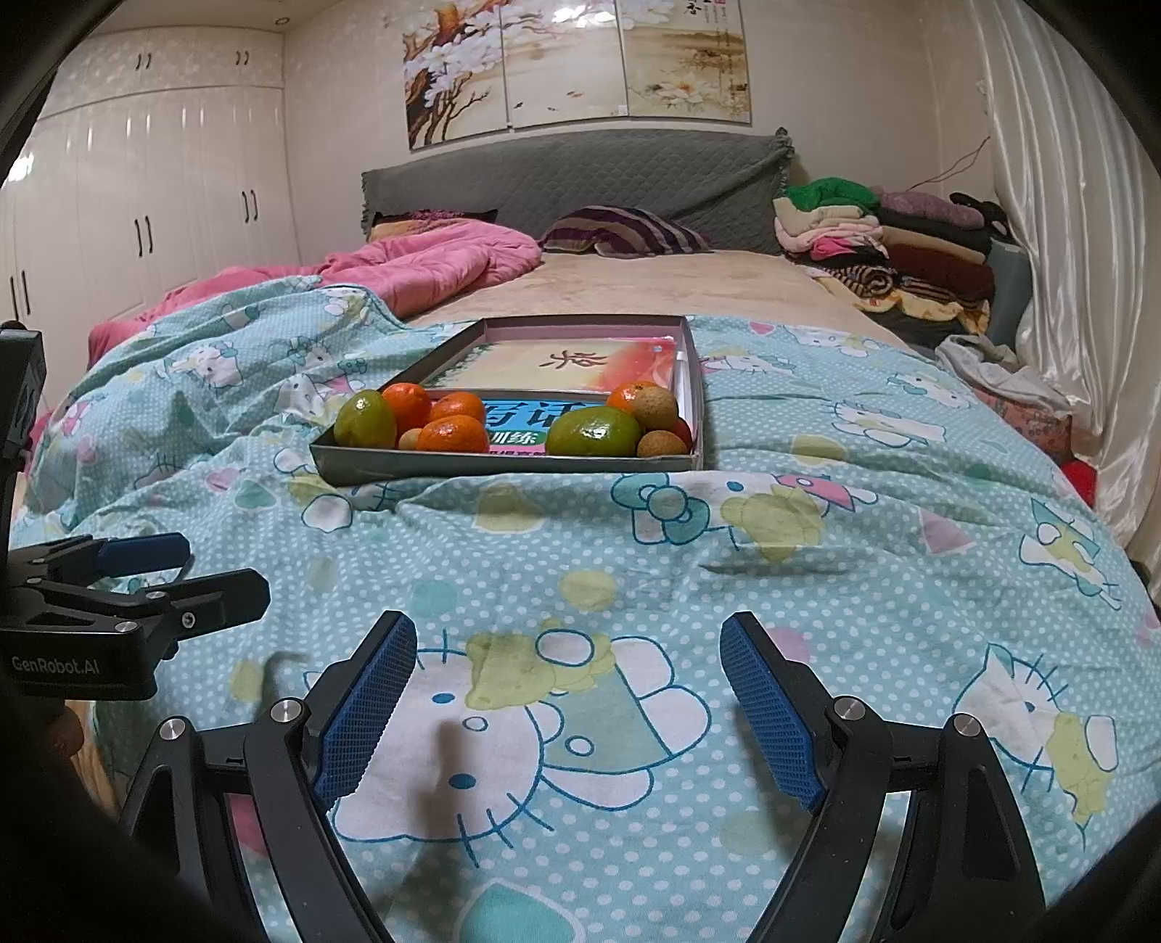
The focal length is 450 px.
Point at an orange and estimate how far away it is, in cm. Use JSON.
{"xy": [453, 434], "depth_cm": 23.3}
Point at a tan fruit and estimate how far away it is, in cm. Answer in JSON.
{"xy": [654, 443], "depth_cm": 20.7}
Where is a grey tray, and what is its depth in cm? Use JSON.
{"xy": [345, 466], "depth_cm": 23.7}
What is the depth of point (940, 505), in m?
0.180
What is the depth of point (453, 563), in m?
0.185
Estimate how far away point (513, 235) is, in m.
1.303
